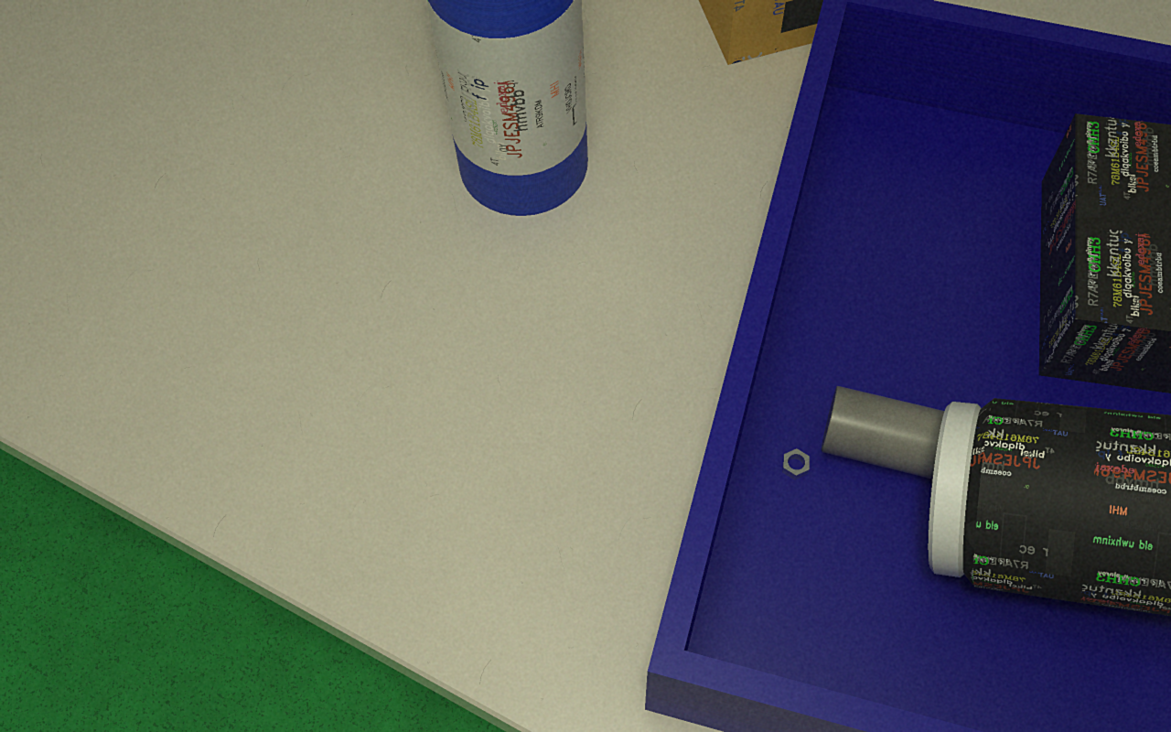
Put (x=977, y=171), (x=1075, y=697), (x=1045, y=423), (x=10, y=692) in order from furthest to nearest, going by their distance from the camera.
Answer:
(x=10, y=692) > (x=977, y=171) > (x=1075, y=697) > (x=1045, y=423)

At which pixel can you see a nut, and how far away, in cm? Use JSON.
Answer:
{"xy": [799, 457], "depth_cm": 66.2}

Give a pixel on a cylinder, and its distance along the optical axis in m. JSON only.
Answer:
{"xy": [883, 432], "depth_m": 0.636}

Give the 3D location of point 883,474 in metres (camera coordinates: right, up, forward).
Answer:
(0.153, -0.056, 0.661)

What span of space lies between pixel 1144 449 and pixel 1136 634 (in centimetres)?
13.0

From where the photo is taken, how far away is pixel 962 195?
2.418 feet

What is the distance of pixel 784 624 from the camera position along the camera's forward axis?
627 millimetres

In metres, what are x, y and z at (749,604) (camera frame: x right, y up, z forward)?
(0.080, -0.117, 0.632)

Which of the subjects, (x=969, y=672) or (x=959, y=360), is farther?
(x=959, y=360)

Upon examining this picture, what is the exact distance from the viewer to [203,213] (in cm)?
74.9

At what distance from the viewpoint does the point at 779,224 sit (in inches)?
25.43

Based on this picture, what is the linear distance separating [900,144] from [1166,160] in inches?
5.79

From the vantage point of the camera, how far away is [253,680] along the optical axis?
137.9cm

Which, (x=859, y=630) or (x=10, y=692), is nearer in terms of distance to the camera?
(x=859, y=630)

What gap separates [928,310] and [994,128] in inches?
5.24

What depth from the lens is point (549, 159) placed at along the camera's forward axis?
701 mm

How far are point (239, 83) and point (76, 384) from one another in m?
0.215

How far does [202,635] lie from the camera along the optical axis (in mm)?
1403

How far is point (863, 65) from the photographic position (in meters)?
0.751
